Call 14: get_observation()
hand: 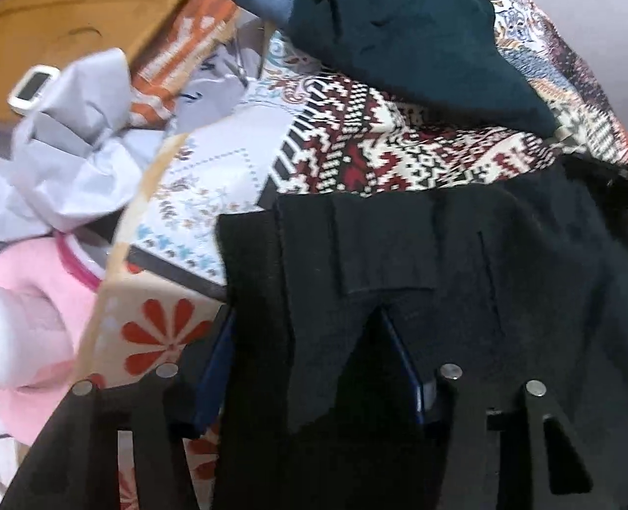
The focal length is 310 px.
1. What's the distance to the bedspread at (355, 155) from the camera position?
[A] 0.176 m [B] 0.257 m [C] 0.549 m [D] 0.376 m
[A] 0.176 m
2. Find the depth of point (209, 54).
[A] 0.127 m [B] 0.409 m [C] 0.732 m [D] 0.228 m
[D] 0.228 m
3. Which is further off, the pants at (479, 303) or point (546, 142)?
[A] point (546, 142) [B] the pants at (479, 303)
[A] point (546, 142)
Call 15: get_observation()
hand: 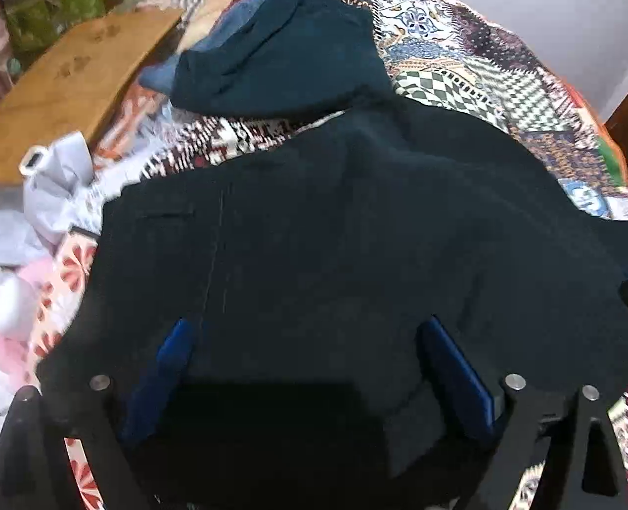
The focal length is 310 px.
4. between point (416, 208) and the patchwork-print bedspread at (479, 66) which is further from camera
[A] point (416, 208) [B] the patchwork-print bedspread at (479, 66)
[B] the patchwork-print bedspread at (479, 66)
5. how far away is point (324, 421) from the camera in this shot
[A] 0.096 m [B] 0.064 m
[A] 0.096 m
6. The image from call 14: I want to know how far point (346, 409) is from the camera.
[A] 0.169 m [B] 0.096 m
[B] 0.096 m
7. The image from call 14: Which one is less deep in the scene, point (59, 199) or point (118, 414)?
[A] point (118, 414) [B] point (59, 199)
[A] point (118, 414)
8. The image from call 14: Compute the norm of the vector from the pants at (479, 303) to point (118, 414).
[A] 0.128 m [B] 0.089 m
[A] 0.128 m
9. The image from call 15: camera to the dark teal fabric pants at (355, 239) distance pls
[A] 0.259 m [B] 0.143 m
[B] 0.143 m
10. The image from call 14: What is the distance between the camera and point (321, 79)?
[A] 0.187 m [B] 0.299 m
[A] 0.187 m
